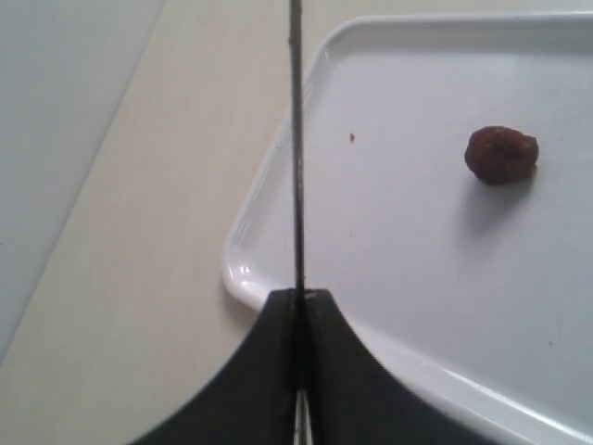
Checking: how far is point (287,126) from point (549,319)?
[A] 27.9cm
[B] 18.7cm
[B]
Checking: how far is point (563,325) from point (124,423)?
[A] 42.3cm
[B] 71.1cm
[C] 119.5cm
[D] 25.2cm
[D]
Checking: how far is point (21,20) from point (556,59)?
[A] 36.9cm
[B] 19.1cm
[A]
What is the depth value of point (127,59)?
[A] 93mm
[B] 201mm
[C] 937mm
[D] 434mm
[D]
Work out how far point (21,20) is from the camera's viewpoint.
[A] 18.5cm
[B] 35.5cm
[B]
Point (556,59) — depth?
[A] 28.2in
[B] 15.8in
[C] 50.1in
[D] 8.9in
[D]
